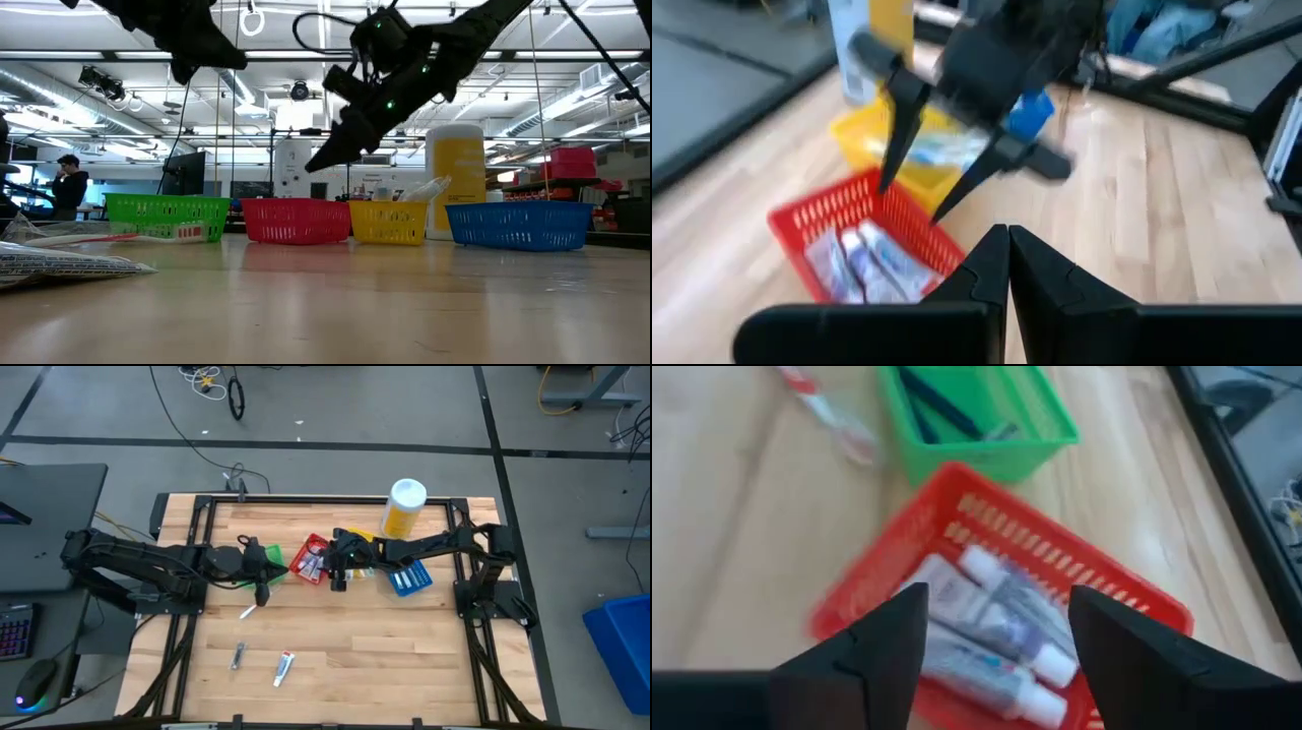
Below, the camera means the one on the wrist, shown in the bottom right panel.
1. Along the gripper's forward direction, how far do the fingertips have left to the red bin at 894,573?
0.073 m
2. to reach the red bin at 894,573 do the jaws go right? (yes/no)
no
